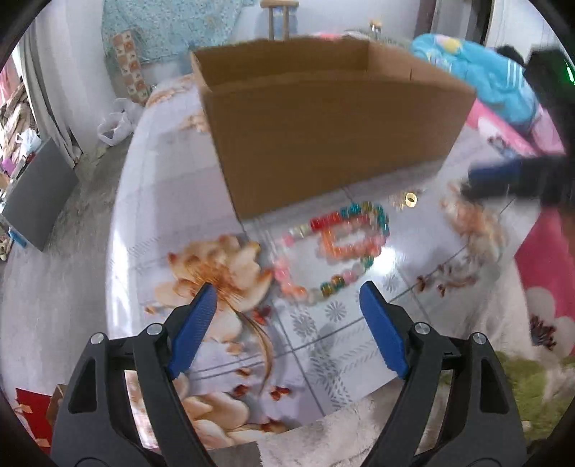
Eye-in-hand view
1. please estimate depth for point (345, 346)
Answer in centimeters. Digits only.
13.5
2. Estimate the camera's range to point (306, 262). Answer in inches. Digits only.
6.8
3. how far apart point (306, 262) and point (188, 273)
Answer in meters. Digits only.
0.096
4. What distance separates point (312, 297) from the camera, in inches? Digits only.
6.1
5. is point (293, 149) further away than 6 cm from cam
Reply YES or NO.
YES
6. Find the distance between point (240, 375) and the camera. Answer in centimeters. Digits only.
12.2
